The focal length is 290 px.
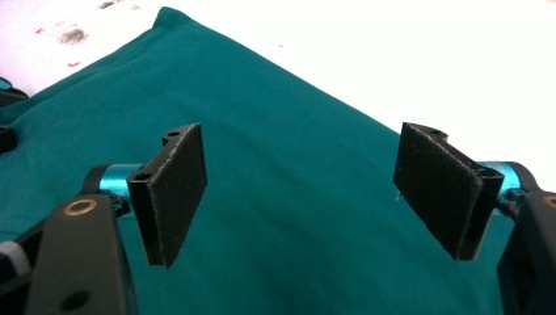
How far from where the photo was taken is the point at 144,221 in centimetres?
7.4

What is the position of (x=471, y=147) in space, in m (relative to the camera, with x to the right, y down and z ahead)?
(0.130, -0.006, 0.190)

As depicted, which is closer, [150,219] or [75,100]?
[150,219]

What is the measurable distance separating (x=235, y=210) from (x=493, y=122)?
18.9 centimetres

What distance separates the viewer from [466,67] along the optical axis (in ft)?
0.767

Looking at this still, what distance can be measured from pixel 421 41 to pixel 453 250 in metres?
0.234

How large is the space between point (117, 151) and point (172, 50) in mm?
121

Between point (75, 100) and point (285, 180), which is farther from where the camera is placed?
point (75, 100)

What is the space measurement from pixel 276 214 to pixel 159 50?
0.671 feet

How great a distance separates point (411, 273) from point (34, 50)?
40.4 cm

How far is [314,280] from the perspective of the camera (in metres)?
0.146

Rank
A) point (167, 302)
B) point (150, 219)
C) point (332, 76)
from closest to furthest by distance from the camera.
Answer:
point (150, 219) < point (167, 302) < point (332, 76)

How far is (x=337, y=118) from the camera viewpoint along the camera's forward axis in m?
0.207

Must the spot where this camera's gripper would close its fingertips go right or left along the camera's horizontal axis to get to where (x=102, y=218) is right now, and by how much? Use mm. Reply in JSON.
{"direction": "left", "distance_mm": 48}

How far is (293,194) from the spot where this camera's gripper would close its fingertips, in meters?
0.065

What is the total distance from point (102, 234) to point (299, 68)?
0.219 meters

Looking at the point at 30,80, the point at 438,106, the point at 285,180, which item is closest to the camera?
the point at 285,180

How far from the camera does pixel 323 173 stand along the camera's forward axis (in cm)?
18.2

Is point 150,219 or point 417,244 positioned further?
point 417,244

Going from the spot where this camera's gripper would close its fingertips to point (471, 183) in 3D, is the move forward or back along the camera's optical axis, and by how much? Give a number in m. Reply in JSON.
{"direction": "back", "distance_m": 0.038}

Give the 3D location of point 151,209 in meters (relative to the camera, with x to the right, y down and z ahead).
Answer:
(-0.032, 0.013, 0.072)

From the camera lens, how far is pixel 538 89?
0.701 ft

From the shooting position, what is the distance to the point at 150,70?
0.256 m

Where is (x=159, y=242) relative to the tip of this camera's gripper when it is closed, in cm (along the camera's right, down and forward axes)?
(-4.0, 1.6, -3.7)

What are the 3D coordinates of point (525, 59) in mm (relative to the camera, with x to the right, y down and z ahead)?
(204, -80, 233)

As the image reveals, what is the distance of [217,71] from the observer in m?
0.248

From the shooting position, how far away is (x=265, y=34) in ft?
0.929
